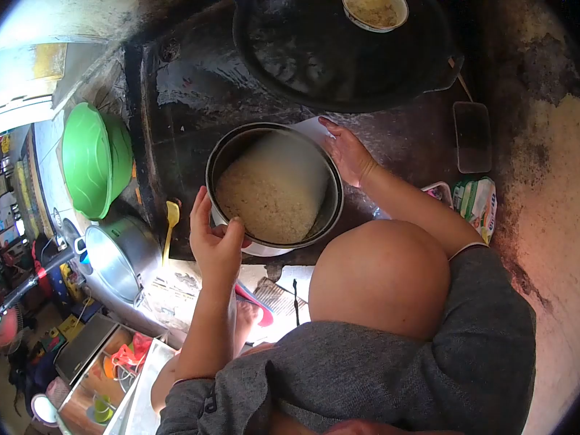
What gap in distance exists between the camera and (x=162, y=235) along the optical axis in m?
0.692

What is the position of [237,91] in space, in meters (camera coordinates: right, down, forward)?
(-0.137, -0.337, 0.516)

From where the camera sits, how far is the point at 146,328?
3.469 ft

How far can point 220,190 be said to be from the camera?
1.406 ft

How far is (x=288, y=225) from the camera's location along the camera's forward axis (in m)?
0.445

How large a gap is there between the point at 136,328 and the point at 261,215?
141.6 centimetres

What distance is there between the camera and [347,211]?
56.5 centimetres

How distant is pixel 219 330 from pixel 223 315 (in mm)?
24

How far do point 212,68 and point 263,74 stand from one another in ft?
0.923

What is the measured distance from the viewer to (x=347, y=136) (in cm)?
33.2

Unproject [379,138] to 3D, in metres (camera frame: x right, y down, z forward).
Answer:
(0.219, -0.193, 0.488)

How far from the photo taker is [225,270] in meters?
0.261

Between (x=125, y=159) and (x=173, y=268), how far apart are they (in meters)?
0.411

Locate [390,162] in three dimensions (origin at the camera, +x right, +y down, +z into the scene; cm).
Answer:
(24.9, -13.7, 50.5)

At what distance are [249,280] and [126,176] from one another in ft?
1.701

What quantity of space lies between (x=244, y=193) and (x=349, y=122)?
11.77 inches

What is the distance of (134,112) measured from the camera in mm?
546

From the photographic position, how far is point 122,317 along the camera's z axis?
1.134m
